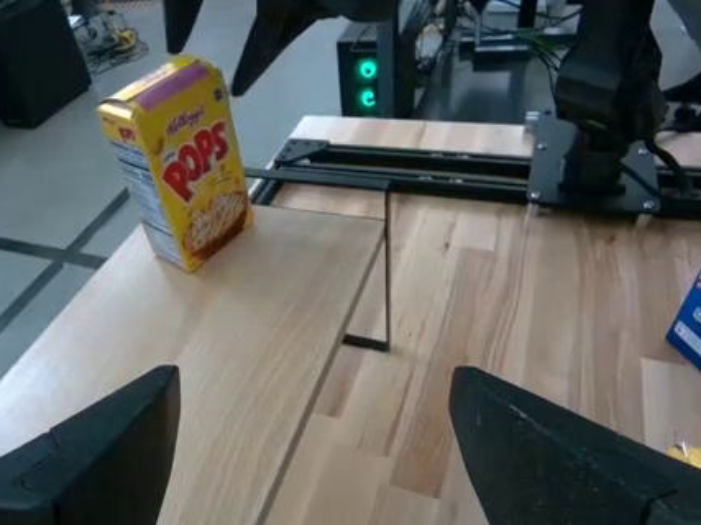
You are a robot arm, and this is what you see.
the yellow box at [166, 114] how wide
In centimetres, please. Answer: 8.4
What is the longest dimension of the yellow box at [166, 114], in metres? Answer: 0.127
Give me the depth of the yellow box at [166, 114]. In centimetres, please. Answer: 31.7
